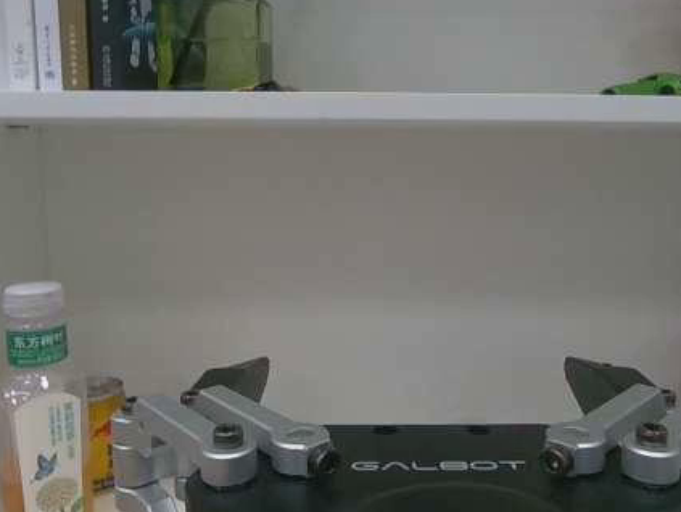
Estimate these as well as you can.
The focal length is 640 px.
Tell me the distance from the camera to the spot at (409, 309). 69.4 centimetres
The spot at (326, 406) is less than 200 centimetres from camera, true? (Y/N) Y
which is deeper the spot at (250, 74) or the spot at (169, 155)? the spot at (169, 155)
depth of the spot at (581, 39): 63.7 centimetres
